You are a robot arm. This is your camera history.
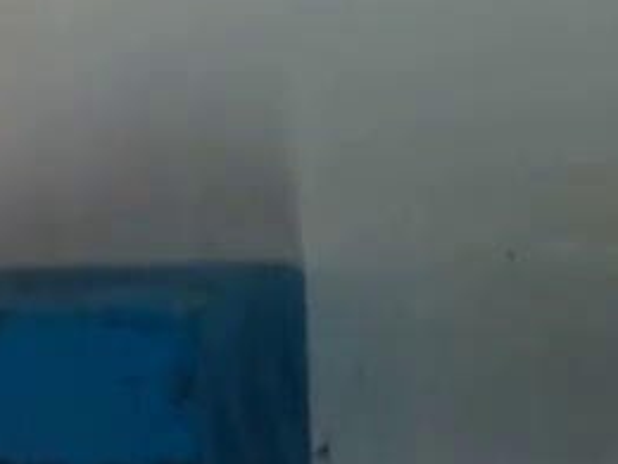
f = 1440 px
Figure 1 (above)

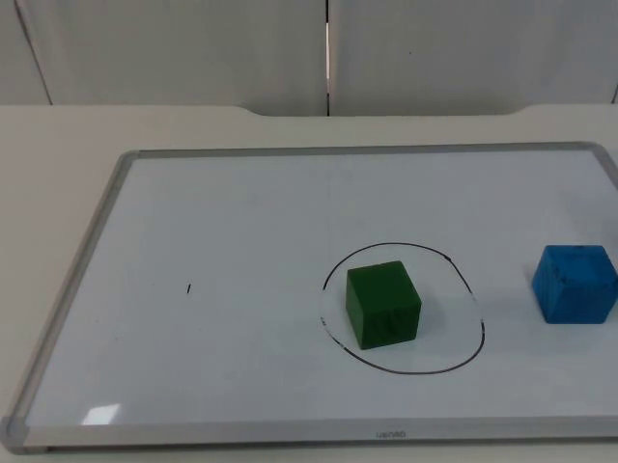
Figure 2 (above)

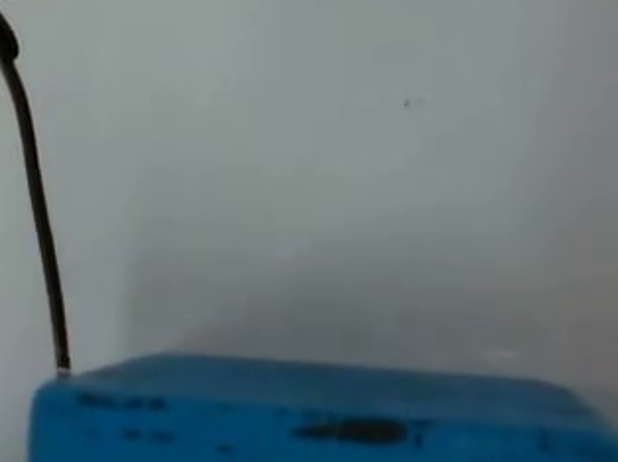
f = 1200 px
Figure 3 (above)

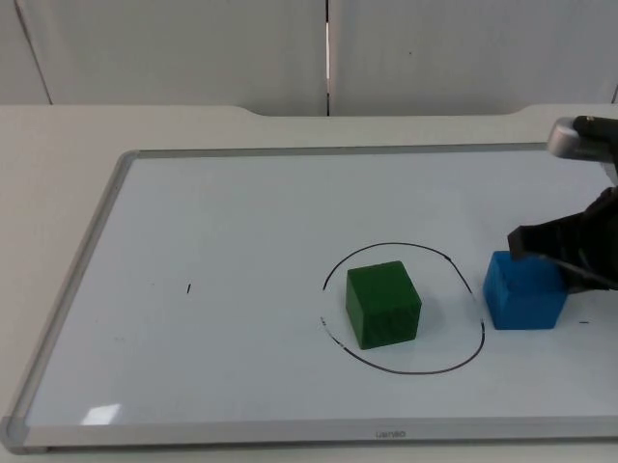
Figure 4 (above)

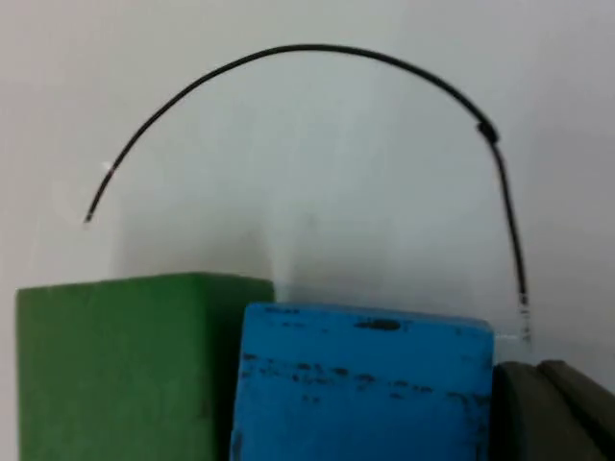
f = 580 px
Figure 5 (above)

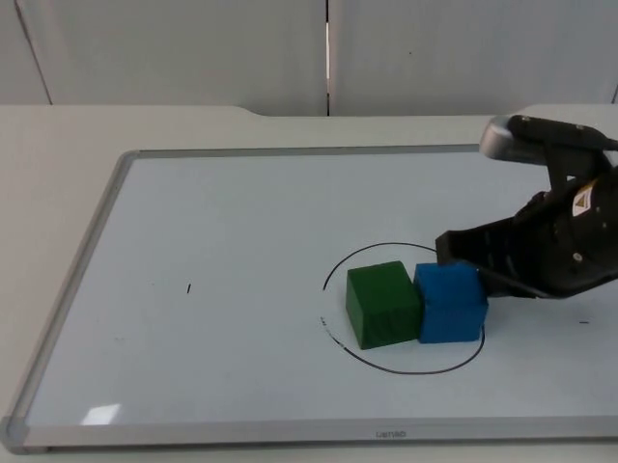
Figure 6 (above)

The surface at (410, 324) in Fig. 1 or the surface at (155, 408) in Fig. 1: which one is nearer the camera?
the surface at (155, 408) in Fig. 1
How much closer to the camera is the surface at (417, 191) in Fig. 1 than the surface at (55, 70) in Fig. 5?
43 mm
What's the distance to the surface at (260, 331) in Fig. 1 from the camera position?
142 mm
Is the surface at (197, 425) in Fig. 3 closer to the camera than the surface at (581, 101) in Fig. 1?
yes
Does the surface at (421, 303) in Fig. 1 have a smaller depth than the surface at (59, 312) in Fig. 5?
no
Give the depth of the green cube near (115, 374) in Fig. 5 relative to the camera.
129 mm
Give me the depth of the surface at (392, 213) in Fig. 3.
154 mm
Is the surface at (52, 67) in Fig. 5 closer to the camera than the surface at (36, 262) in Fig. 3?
no
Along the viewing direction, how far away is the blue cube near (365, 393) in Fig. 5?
112 mm
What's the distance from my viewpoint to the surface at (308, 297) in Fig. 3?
154 mm
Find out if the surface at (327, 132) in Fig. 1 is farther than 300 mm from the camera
no
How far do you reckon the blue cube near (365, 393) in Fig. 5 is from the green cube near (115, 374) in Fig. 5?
56 mm
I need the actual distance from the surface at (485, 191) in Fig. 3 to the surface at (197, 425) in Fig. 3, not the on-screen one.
61 mm
